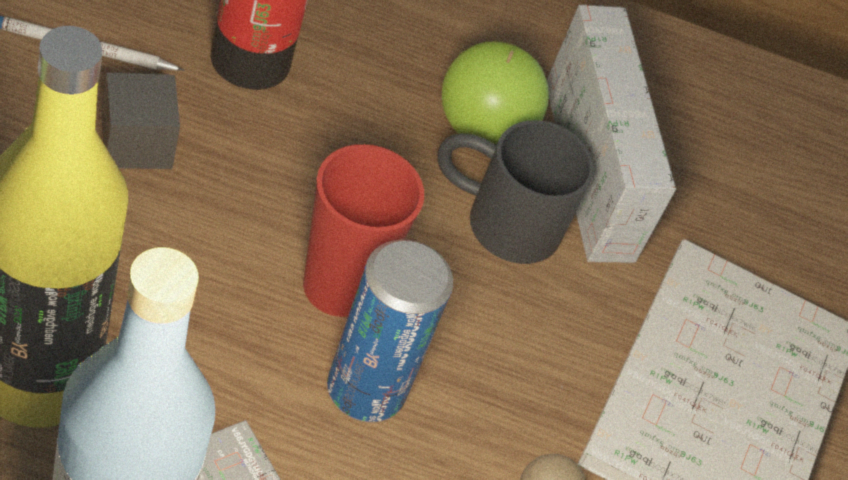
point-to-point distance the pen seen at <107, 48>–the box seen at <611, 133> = 14.3 in
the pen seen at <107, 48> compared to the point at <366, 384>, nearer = the point at <366, 384>
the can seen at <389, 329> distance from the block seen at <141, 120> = 9.9 in
